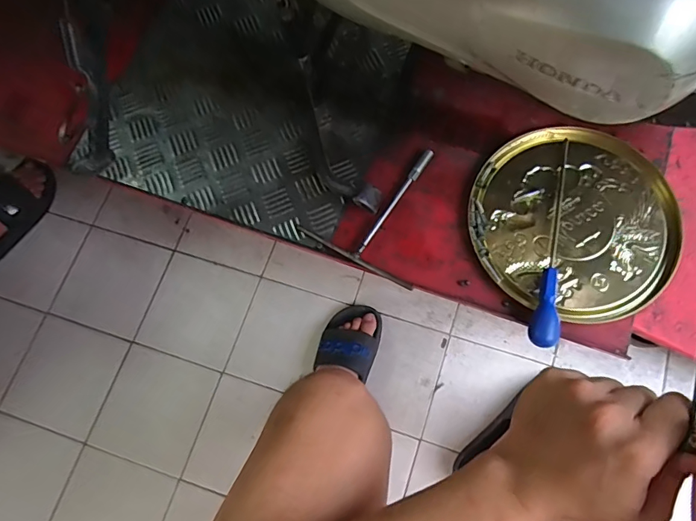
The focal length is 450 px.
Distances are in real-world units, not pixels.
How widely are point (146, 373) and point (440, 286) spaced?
0.664 metres

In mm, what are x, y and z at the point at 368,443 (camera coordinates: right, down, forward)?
(17, 140, 345)

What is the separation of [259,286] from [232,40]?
0.461 m

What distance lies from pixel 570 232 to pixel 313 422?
411mm

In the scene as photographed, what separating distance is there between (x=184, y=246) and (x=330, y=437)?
77.0 centimetres

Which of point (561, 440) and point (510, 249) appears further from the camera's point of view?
point (510, 249)

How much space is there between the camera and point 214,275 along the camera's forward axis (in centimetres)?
98.7

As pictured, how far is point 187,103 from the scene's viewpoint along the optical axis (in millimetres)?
696

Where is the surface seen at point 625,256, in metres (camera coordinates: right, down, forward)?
(0.352, -0.005, 0.541)

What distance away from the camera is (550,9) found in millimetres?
302

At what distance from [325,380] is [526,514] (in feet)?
0.553

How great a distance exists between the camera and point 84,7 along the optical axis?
1.430 feet

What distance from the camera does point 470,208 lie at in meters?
0.582

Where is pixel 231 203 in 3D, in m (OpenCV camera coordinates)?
(-0.159, -0.078, 0.641)

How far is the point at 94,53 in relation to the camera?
0.474 meters

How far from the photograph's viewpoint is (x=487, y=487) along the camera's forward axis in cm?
27.5

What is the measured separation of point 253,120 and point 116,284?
539 millimetres

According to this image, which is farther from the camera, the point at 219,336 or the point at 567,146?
the point at 219,336

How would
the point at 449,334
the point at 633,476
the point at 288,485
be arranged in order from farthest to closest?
1. the point at 449,334
2. the point at 288,485
3. the point at 633,476

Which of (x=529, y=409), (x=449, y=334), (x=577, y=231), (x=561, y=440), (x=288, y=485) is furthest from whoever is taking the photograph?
(x=449, y=334)

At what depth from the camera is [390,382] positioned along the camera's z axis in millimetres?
853

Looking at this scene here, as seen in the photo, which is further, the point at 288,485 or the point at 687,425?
the point at 288,485

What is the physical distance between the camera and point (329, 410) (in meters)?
0.343
